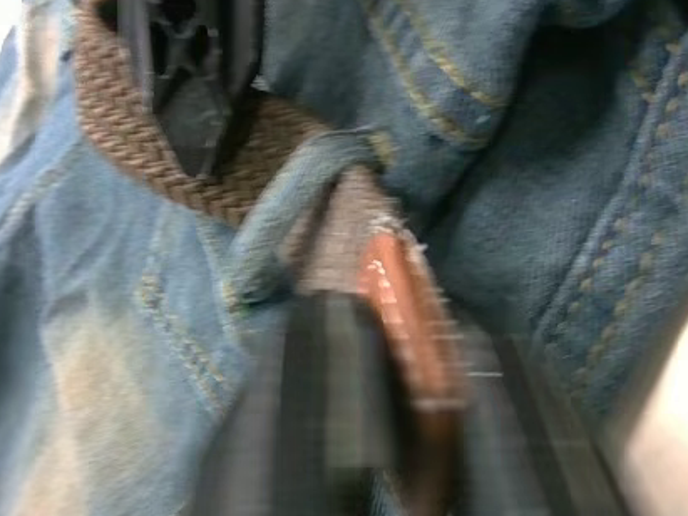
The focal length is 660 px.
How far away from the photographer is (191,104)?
0.472 ft

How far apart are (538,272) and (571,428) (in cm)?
4.6

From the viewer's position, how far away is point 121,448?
0.210m

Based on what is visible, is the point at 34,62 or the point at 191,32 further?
the point at 34,62

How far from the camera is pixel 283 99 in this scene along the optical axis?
0.490ft

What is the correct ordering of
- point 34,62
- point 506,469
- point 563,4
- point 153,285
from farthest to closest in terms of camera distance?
point 34,62, point 153,285, point 563,4, point 506,469

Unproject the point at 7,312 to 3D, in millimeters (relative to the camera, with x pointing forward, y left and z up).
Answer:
(301, 155, -25)

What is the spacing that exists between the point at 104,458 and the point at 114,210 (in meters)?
0.095

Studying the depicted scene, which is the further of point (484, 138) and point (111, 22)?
point (111, 22)

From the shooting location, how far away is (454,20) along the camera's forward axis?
11.3cm

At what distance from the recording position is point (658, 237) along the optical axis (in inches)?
3.87

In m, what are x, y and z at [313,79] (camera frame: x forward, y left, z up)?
(0.155, 0.007, 0.042)

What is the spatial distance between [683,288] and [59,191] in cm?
25.7

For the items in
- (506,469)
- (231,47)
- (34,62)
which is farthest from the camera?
(34,62)

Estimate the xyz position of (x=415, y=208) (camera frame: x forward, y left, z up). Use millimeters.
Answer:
(127, -14, 9)

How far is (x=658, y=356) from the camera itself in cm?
10.1

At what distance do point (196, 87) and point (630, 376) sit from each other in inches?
4.03

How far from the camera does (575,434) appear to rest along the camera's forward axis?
0.213 feet

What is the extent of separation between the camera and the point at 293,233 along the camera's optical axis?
13.3 cm

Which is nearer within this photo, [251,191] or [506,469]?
[506,469]

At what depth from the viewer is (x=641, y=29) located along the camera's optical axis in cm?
10.4

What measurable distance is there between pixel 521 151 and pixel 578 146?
0.010 meters

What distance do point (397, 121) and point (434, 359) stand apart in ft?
0.210
